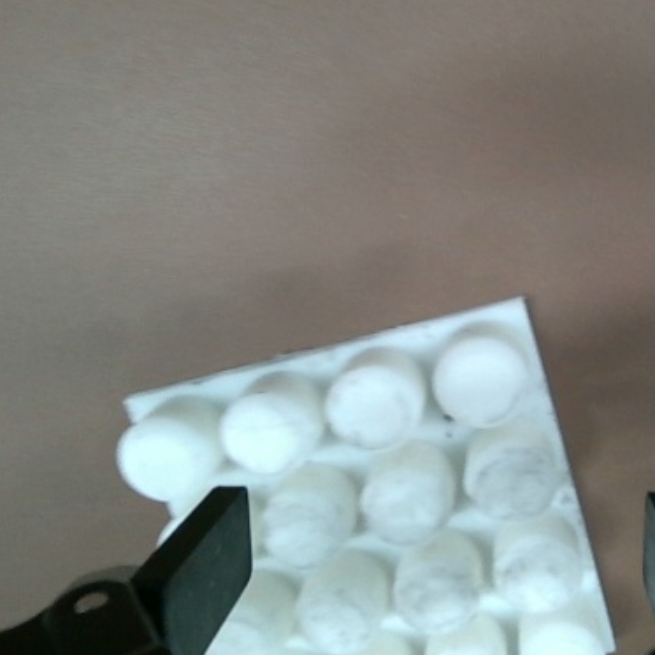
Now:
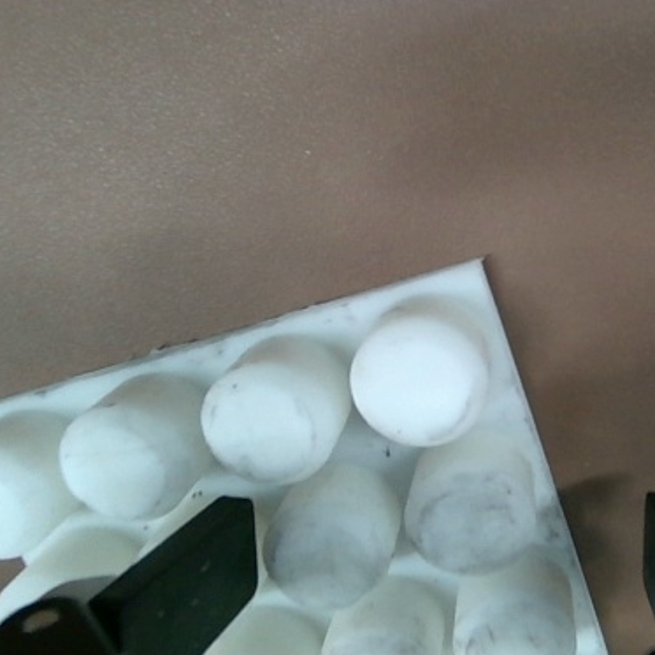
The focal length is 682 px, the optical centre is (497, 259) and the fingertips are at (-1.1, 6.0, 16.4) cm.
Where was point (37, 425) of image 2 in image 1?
[198, 406]
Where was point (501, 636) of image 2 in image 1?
[529, 567]
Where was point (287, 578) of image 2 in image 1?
[378, 521]
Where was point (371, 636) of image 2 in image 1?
[435, 566]
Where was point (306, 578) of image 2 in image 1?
[393, 521]
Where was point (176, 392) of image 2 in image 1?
[302, 385]
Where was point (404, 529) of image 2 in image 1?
[462, 488]
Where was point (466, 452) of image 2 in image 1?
[510, 434]
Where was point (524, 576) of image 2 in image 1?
[548, 524]
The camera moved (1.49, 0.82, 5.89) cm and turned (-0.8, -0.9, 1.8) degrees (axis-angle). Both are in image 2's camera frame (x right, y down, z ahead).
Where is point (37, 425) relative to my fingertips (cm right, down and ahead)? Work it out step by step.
Same point in image 1: (198, 406)
Lens distortion: small
Corrected for the turn = (198, 406) rotated by (0.8, 0.9, -1.8) degrees = (216, 404)
Parallax in x = 216 - 37 = 179 px
Pixels from centre = 216 - 497 = -281 px
Depth = (focal length * move right - pixels from centre * move ahead) / parallax = (682 * 1.49 - (-281) * 5.89) / 179 = (1016.18 - (-1655.09)) / 179 = 2671.27 / 179 = 14.9 cm
Right of the camera: about -10.2 cm
Down from the camera: about 3.7 cm
From the fingertips = (right, down, depth) - fingertips = (-10.2, 3.7, 14.9) - (-1.1, 6.0, 16.4) = (-9.1, -2.3, -1.5) cm
Between the fingers? no
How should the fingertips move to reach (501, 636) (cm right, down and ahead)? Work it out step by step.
Same point in image 1: (529, 567)
Lens distortion: small
Corrected for the turn = (529, 567) rotated by (0.8, 0.9, -1.8) degrees = (549, 555)
Parallax in y = 555 - 636 = -81 px
Pixels from centre = 555 - 259 = 296 px
Depth = (focal length * move down - pixels from centre * move ahead) / parallax = (682 * 0.82 - 296 * 5.89) / (-81) = (559.24 - 1743.44) / (-81) = -1184.2 / (-81) = 14.6 cm
Right of the camera = (x - centre x) * depth / focal length = (501 - 497) * 14.6 / 682 = 0.1 cm
Down from the camera = (y - centre y) * depth / focal length = (636 - 259) * 14.6 / 682 = 8.1 cm
From the fingertips = (right, down, depth) - fingertips = (0.1, 8.1, 14.6) - (-1.1, 6.0, 16.4) = (1.2, 2.1, -1.8) cm
Between the fingers? no
